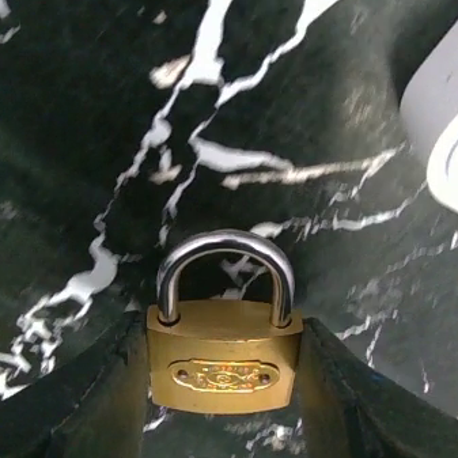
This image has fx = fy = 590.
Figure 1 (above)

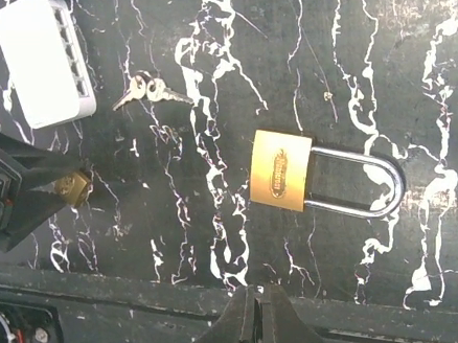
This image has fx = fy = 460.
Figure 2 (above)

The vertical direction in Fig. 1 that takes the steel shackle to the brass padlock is down.
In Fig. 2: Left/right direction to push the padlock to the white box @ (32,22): left.
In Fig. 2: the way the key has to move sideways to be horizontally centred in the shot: right.
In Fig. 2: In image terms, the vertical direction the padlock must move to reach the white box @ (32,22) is up.
